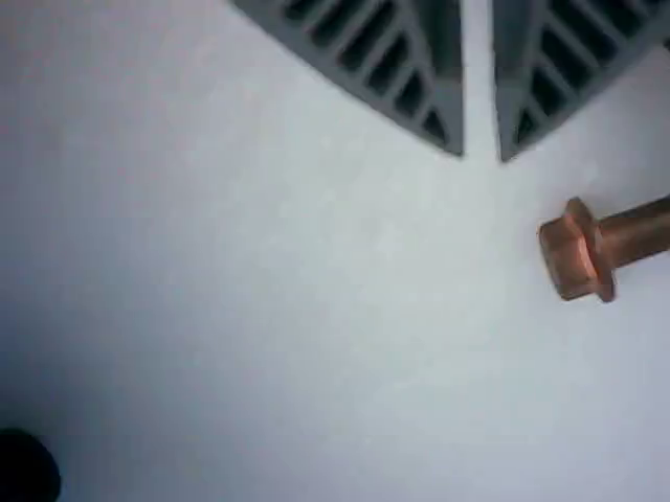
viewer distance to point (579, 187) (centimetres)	22.0
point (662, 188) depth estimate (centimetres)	21.7
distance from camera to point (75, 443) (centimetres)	18.2
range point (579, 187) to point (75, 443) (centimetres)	23.9
